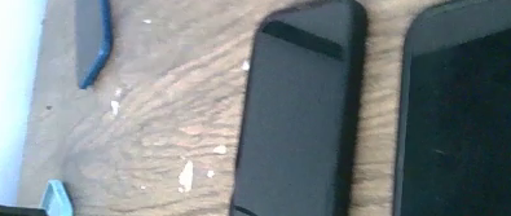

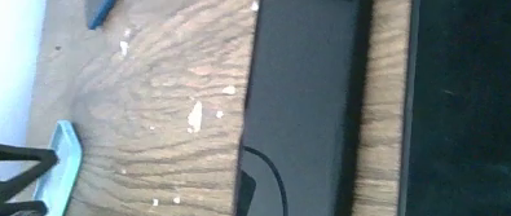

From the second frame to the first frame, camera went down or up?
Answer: up
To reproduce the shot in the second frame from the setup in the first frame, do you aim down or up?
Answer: down
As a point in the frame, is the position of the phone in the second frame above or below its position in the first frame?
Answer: above
